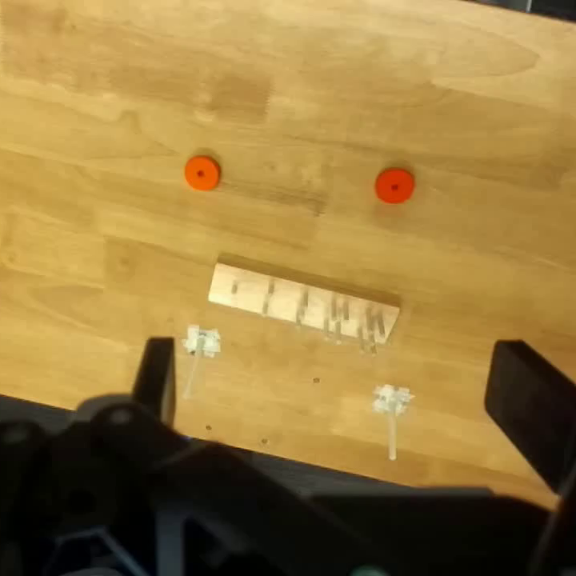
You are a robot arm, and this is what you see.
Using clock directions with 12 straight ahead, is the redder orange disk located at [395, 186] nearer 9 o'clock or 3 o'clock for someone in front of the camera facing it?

9 o'clock

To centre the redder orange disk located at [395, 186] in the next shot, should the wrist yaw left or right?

Right

